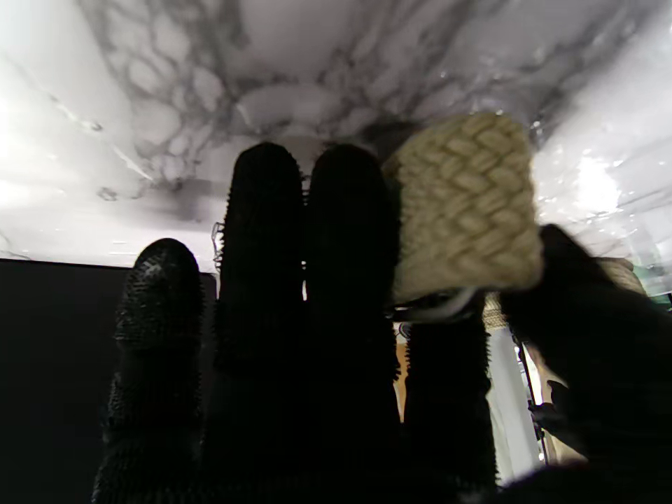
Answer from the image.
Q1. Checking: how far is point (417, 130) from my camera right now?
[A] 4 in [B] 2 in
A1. [A] 4 in

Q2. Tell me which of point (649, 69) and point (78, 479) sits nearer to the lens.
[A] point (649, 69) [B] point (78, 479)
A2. [A] point (649, 69)

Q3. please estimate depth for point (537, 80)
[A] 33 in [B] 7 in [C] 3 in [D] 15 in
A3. [C] 3 in

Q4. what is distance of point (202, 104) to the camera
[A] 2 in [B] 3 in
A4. [B] 3 in

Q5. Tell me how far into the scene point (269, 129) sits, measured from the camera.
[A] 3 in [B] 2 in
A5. [A] 3 in

